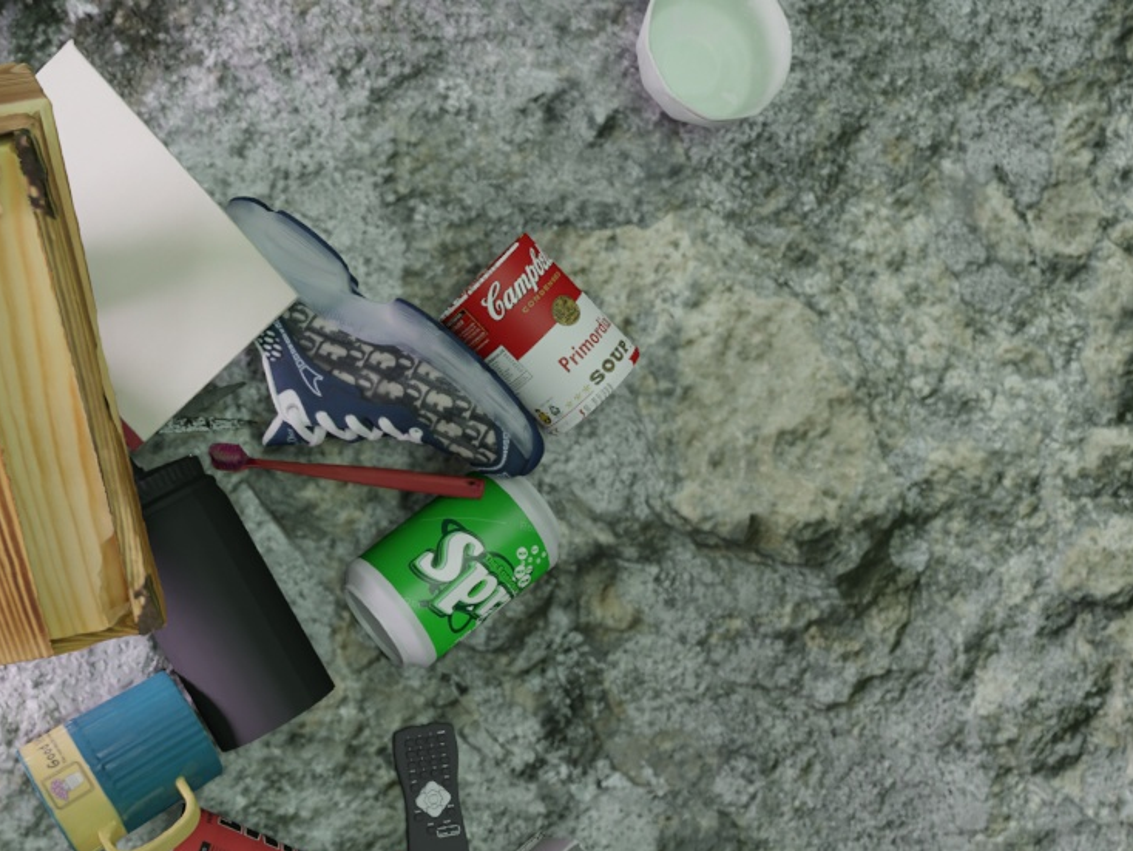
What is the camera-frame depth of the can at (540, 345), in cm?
99.3
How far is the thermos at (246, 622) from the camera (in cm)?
92.4
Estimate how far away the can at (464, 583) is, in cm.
96.8
